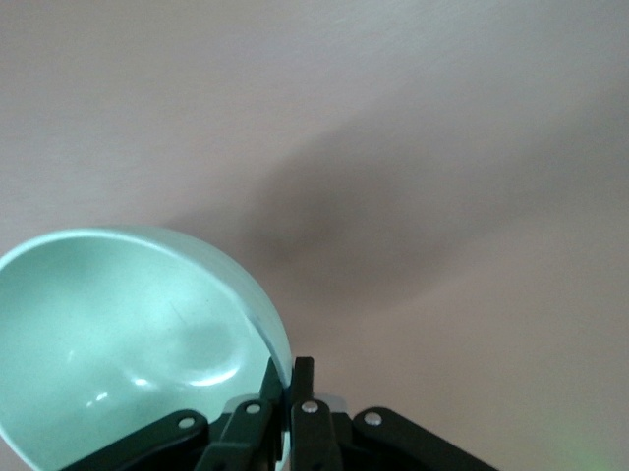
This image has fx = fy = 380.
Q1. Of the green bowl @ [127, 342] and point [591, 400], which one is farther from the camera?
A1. Point [591, 400]

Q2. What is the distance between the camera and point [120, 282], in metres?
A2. Approx. 0.184 m

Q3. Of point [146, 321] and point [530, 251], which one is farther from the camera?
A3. Point [530, 251]

